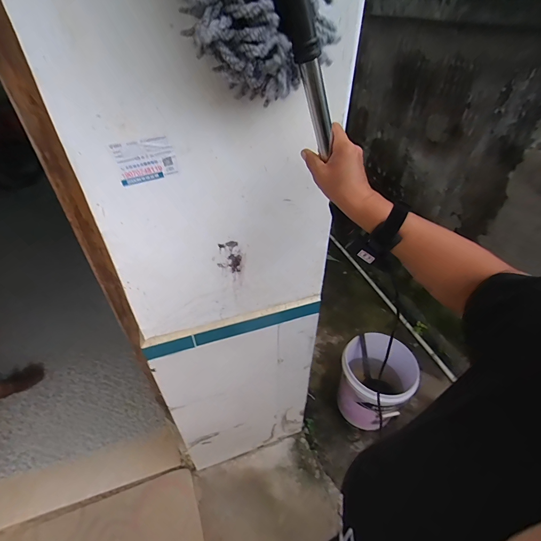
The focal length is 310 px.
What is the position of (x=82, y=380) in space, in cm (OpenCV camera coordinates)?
(-89.0, 52.3, 148.4)

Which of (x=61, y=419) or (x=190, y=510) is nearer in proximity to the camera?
(x=190, y=510)

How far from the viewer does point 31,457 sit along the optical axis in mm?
1271

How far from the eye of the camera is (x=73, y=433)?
134.2 centimetres

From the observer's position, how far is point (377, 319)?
6.751 ft

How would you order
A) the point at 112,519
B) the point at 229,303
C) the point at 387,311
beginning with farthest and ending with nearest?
1. the point at 387,311
2. the point at 112,519
3. the point at 229,303

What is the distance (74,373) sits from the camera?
4.935 feet

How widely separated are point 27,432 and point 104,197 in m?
1.419

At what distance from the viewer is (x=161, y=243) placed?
1.866ft

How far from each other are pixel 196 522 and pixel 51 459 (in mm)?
653

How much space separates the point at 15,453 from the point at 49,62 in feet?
5.133

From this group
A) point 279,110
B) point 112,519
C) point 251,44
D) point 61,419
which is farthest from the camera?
point 61,419

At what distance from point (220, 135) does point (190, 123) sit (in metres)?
0.046

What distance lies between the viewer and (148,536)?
1.082m

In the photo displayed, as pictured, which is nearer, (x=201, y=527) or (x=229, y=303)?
(x=229, y=303)

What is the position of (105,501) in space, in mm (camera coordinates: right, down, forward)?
(-602, 843, 1142)

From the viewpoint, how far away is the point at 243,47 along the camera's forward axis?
0.345 metres

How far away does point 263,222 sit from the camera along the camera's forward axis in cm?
61.9

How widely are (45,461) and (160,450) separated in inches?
18.40

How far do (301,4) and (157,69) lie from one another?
0.645 feet

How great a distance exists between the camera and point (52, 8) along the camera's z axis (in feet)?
1.125

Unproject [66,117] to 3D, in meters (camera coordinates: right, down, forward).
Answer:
(-0.263, -0.198, 0.404)

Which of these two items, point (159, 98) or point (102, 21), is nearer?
point (102, 21)
